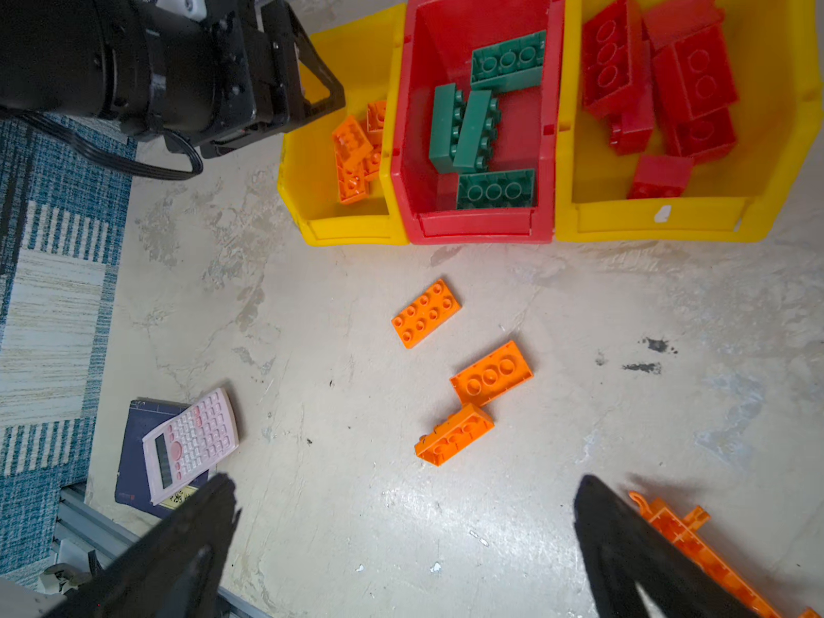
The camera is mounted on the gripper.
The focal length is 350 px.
Input: Is nudging the dark green bricks at 473,134 to the right in the camera frame the way to close the gap between it and the gripper?
Output: no
Input: To close the horizontal gap between the red bricks at 691,80 and the gripper by moving only the red bricks at 691,80, should it be shifted right or left?
Output: left
Input: Starting at the red bricks at 691,80 in the picture, which direction, left or right, leads horizontally to the dark green bricks at 473,134?
Output: left
